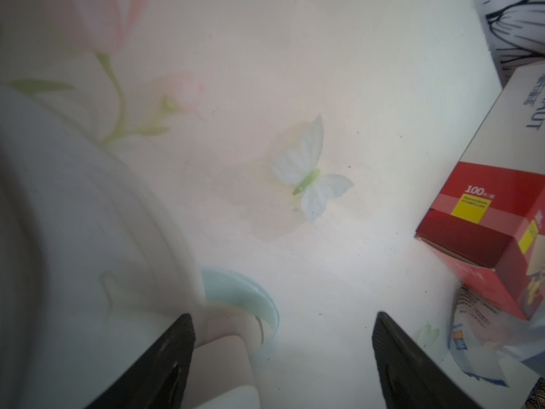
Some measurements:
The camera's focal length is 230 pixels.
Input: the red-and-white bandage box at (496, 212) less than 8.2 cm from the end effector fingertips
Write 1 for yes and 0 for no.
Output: 0
